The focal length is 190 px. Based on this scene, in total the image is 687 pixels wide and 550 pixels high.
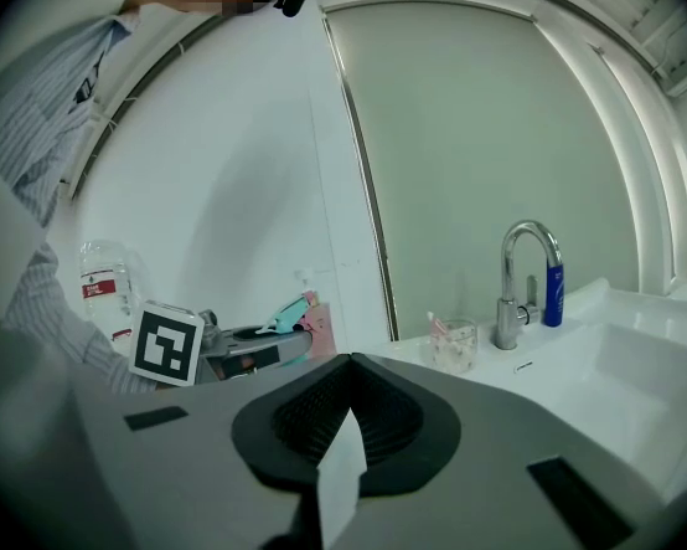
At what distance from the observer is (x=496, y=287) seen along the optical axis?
50.4cm

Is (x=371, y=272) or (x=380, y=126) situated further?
(x=380, y=126)

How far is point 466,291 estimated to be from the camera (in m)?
0.528

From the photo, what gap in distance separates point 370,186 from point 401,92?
0.423 meters

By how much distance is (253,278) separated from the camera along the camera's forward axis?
0.466 m

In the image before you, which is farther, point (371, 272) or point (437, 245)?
point (437, 245)

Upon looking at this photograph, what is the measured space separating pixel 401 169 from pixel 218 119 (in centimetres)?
65.6

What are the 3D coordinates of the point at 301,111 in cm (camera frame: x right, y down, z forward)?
(-12.0, -44.6, 40.3)

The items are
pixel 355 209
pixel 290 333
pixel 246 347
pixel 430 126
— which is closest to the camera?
pixel 246 347

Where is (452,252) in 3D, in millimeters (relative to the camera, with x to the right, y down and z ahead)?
(338, -67, 529)

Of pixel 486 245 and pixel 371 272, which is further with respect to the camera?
pixel 486 245

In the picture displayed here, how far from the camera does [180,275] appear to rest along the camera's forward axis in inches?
20.87

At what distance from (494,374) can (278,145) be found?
714mm

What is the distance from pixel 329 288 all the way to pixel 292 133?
1.373 ft

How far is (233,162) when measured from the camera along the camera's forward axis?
45.5 cm

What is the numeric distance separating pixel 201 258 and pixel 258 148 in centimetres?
36.8

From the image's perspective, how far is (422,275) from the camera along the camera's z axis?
551 mm

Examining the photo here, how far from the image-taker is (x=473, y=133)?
1.537 feet

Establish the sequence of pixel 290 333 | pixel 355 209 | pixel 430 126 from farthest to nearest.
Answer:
pixel 430 126 → pixel 355 209 → pixel 290 333

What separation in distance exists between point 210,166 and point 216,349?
0.597 meters

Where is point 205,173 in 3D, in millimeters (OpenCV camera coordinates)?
(-451, -319, 480)

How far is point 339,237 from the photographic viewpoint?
412 millimetres

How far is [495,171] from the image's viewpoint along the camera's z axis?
0.470 metres
